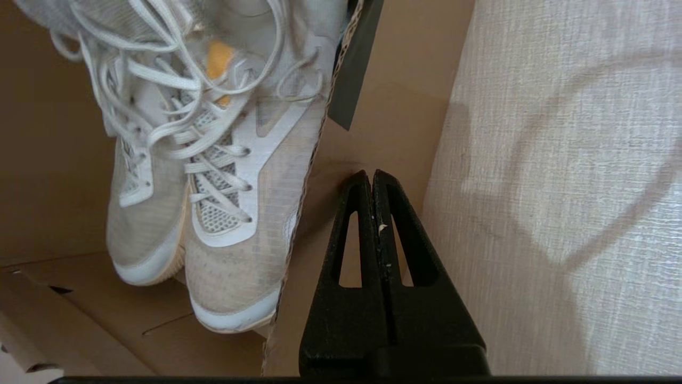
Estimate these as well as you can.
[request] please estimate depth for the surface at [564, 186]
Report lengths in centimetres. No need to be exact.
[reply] Maybe 19 cm.
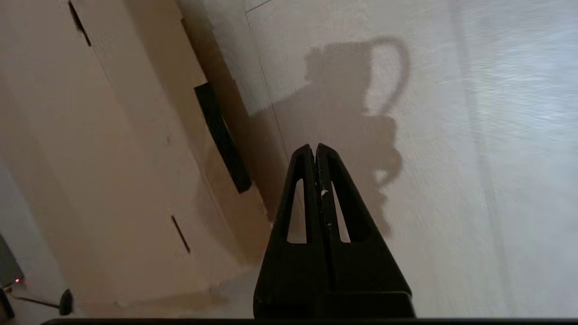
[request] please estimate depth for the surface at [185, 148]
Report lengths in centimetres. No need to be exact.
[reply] Maybe 30 cm.
